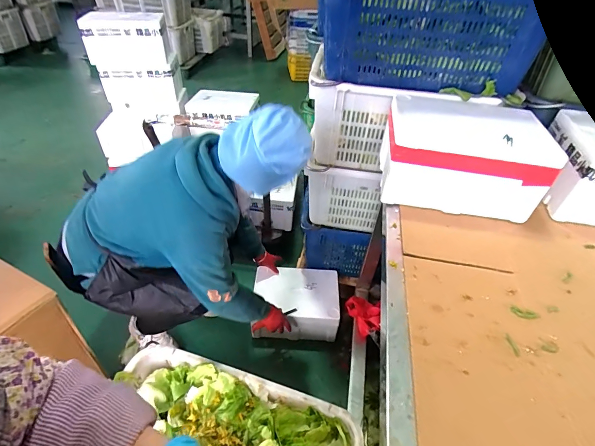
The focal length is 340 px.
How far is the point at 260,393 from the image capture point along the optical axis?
907mm

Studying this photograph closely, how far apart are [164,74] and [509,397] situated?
167.1cm

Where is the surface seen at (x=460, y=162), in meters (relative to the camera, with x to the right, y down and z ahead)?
(0.365, -0.135, 0.754)

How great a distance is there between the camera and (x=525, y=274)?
706 millimetres

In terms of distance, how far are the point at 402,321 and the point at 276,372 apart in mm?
831

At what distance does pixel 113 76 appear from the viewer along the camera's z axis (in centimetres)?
152.8

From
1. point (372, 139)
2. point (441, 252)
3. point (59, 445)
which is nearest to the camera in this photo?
point (59, 445)

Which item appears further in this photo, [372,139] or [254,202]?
[254,202]

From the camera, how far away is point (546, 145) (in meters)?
0.731

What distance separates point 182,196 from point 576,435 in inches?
32.60

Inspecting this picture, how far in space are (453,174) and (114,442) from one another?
769mm

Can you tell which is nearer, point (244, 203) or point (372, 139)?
point (244, 203)

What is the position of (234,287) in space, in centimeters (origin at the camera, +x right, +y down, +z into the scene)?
(-17.8, 18.1, 95.1)

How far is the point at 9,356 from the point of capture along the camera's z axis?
27.4 centimetres

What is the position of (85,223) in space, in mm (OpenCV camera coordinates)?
(-556, 1, 884)

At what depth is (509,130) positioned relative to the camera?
0.764 meters

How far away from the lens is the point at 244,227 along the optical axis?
121.4cm

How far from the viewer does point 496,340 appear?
58.4 cm

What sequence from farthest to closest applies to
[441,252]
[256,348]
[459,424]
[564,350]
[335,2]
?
1. [256,348]
2. [335,2]
3. [441,252]
4. [564,350]
5. [459,424]

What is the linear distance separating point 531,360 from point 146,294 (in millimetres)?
947

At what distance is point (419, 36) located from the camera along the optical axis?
33.46 inches

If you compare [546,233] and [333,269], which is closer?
[546,233]

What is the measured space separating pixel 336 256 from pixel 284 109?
2.496 feet
